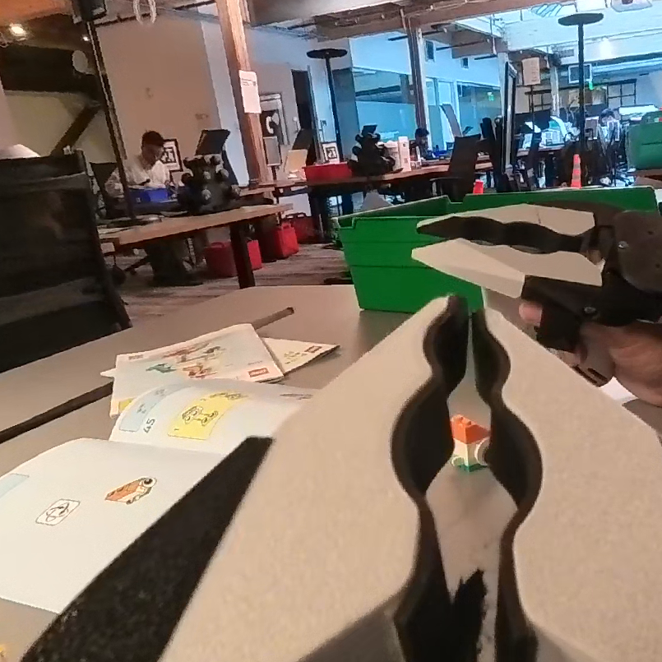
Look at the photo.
Which one is closer up, the spot at pixel (x=145, y=437) or the spot at pixel (x=396, y=584)?
Answer: spot at pixel (x=396, y=584)
Which one is closer up, the spot at pixel (x=235, y=478) or the spot at pixel (x=318, y=328)?
Answer: spot at pixel (x=235, y=478)
Which one is closer up, the spot at pixel (x=643, y=197) or the spot at pixel (x=420, y=558)?
Answer: spot at pixel (x=420, y=558)
How far off is the spot at pixel (x=396, y=584) from the spot at pixel (x=318, y=328) (centimetres)? Digits only.
Answer: 62.8
What is the distance between the spot at pixel (x=643, y=197) and the spot at pixel (x=420, y=558), measured point to point (centimetres)? Digits only.
Answer: 69.7
